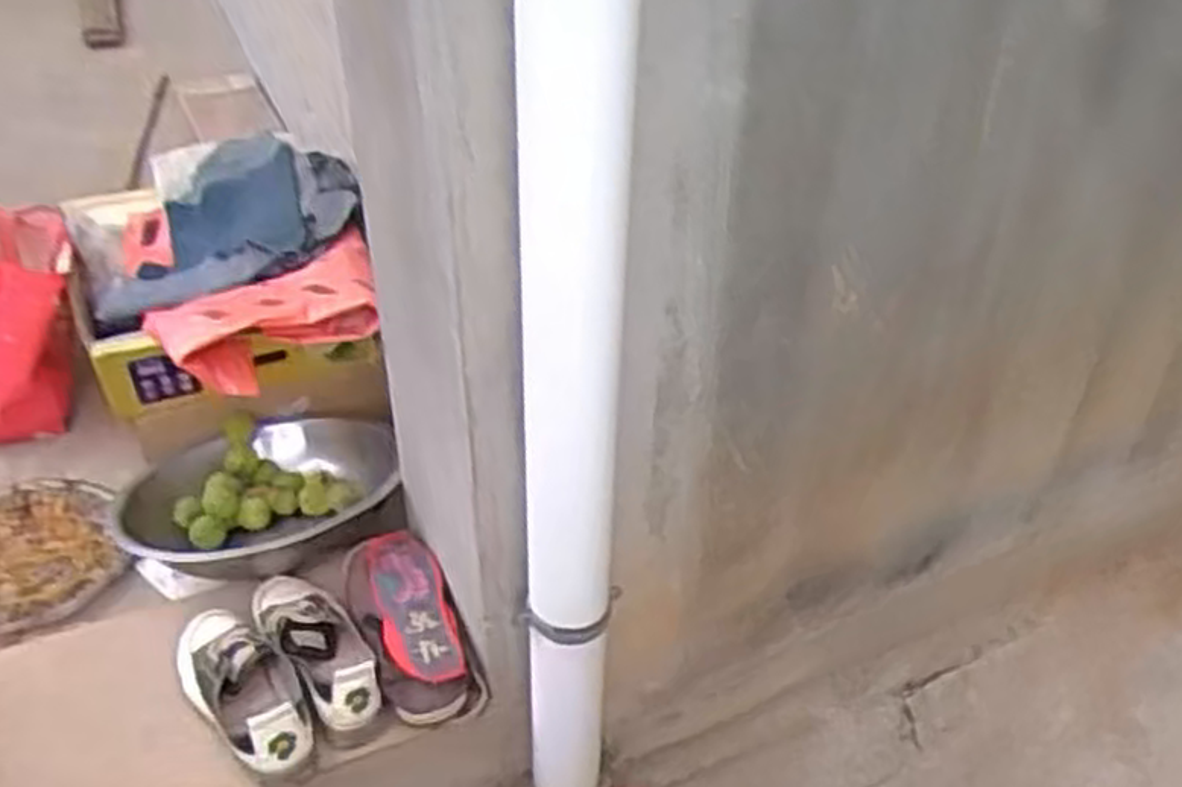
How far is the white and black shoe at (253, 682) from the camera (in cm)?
109.3
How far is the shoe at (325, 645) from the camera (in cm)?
113.3
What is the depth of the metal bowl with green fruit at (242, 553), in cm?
128.6
